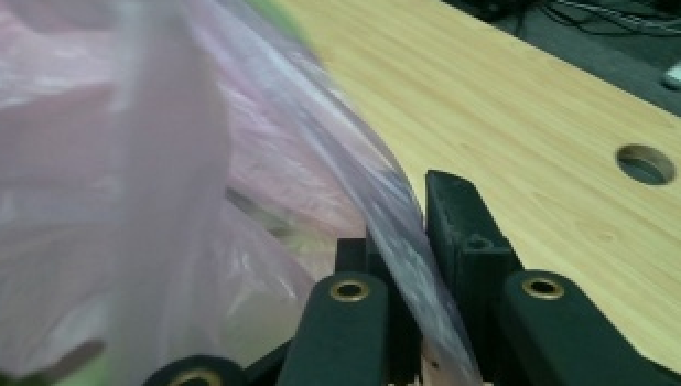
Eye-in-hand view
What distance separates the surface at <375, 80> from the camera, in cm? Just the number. 47.1
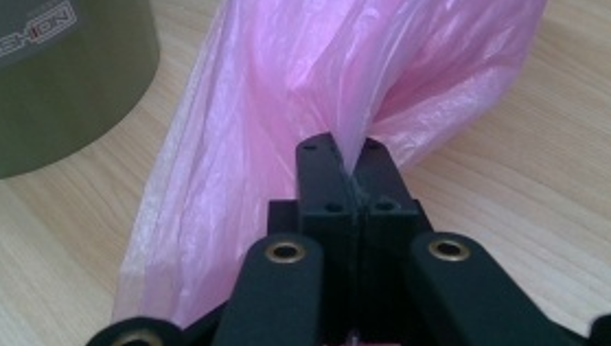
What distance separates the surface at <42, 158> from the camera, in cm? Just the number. 23.3
